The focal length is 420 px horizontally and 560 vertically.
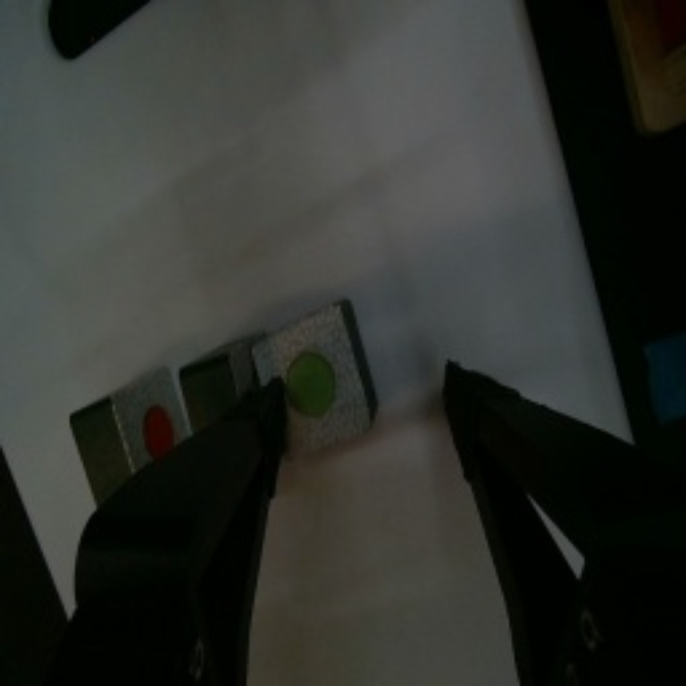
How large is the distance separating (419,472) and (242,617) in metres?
0.094

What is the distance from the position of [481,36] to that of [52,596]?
28.0cm

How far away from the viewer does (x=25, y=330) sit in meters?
0.203

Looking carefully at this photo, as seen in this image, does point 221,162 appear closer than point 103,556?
No

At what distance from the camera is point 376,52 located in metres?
0.161

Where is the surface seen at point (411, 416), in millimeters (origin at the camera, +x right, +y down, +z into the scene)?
(28, 22, 173)

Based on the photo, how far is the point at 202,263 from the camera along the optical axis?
0.182m

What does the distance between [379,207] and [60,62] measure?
0.492ft

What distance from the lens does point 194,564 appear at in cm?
7.3

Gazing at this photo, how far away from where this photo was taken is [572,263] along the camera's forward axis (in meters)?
0.156

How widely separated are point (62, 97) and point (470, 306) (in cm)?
19.0

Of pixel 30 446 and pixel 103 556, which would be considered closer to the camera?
pixel 103 556

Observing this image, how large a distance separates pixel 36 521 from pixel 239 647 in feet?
0.574

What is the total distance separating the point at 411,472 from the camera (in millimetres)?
176

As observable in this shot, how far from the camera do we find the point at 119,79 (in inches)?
7.09

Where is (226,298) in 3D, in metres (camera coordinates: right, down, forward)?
(-0.050, -0.015, 0.182)

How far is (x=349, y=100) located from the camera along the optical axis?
16.4 cm

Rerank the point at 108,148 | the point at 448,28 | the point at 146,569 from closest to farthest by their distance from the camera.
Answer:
the point at 146,569, the point at 448,28, the point at 108,148

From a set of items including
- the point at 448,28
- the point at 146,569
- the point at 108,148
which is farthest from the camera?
the point at 108,148

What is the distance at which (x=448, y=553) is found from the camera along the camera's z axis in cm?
17.6

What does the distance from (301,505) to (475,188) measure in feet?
0.401

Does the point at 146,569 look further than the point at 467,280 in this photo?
No

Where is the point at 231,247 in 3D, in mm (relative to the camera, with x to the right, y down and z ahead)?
(-47, -31, 179)
